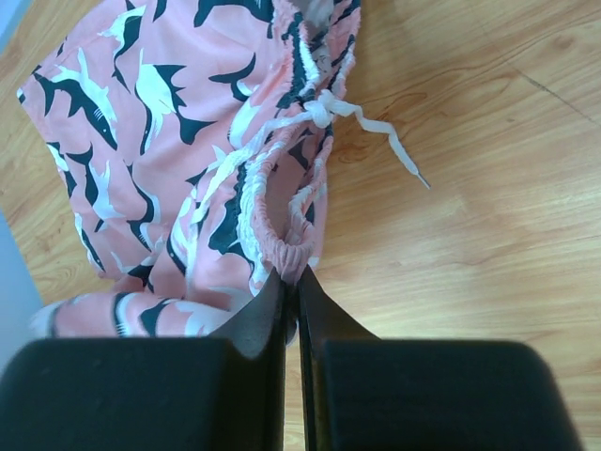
Query: Given point (251, 381) and point (528, 96), return the one farther from the camera. Use a full sentence.
Result: Of point (251, 381) and point (528, 96), the one farther from the camera is point (528, 96).
Query: Judging from the image, how far is point (497, 127) from point (507, 151)? Use a full sentence.
Result: A string stretched from point (497, 127) to point (507, 151) would measure 0.7 inches.
Query: Find the depth of point (183, 41). Use a full sentence.
Result: Point (183, 41) sits 13.0 inches from the camera.
